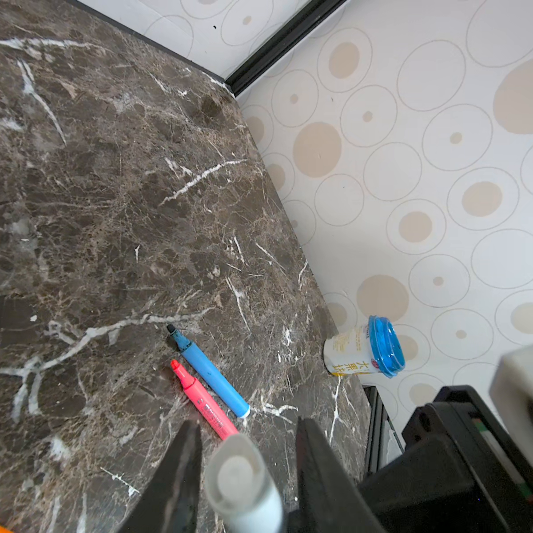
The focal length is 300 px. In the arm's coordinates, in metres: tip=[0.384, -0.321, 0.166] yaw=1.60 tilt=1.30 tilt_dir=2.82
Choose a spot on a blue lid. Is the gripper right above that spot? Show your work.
Blue lid: at (386, 347)
Where the gripper would land: (39, 470)
Offset right in the picture ~ 0.398 m
Offset up in the picture ~ 0.175 m
Picture right, in the arm's axes = (cos(yaw), sin(yaw)) = (cos(1.60), sin(1.60)) = (-0.029, 1.000)
Picture up, in the arm's axes = (-sin(yaw), cos(yaw)) = (-1.000, -0.029)
Move = offset right * picture right + offset up * picture up = 0.398 * (-0.029, 1.000) + 0.175 * (-1.000, -0.029) = (-0.187, 0.393) m
Target = tip + move = (0.384, -0.321) + (-0.187, 0.393) = (0.197, 0.072) m
Length of the move = sqrt((-0.187)**2 + 0.393**2) = 0.435 m
Lined up (within 0.02 m)? 0.435 >= 0.02, so no
